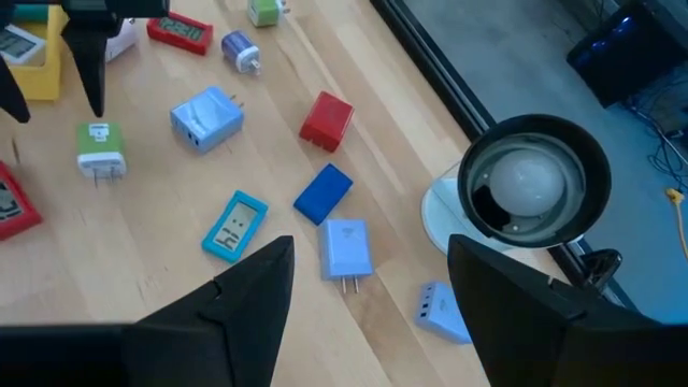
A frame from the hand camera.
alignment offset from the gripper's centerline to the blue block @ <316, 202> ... Left by 0.037 m; down by 0.081 m.
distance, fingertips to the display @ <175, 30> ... 0.394 m.
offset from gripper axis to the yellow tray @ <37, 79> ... Left by 0.265 m; up by 0.042 m.
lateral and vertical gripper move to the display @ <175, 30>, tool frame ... Left by 0.197 m; up by 0.088 m.
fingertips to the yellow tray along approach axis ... 0.207 m.
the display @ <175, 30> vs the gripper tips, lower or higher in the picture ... Higher.
